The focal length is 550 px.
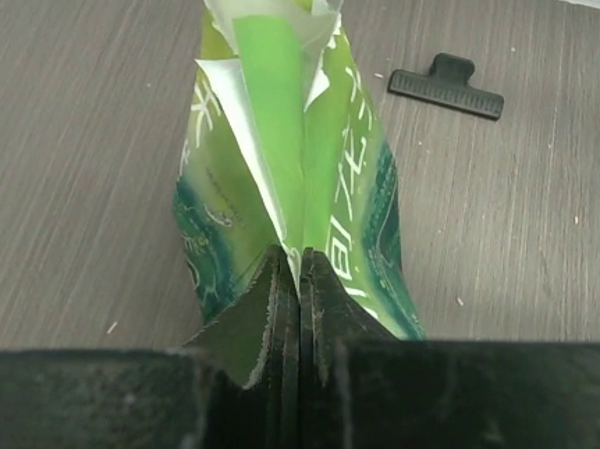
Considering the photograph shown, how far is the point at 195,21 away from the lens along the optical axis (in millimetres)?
501

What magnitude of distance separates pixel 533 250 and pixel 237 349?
411 millimetres

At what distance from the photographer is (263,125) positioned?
14.2 centimetres

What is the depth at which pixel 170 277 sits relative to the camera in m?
0.426

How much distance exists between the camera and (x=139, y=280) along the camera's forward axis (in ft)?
1.395

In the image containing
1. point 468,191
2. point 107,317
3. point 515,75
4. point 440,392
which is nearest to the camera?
point 440,392

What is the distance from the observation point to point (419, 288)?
427 millimetres

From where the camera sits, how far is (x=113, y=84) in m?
0.478

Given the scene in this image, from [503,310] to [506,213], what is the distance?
81mm

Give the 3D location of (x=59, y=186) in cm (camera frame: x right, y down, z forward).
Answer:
(-19.7, -3.1, 44.7)

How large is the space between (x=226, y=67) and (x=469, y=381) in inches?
5.21

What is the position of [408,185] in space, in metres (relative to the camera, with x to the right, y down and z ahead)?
(0.091, -0.033, 0.454)

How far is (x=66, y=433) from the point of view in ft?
0.105

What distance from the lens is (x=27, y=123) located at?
46.5cm

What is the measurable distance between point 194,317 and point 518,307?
0.819 ft

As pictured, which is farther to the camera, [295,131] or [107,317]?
[107,317]

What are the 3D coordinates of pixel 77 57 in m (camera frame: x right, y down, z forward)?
(-0.201, -0.151, 0.486)

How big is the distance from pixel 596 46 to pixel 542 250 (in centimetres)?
21.8

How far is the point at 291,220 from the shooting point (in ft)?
0.440

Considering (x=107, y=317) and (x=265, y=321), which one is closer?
(x=265, y=321)

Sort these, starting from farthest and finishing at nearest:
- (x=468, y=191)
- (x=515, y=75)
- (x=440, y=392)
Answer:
1. (x=515, y=75)
2. (x=468, y=191)
3. (x=440, y=392)

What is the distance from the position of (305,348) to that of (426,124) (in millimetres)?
419

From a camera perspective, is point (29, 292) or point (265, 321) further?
point (29, 292)
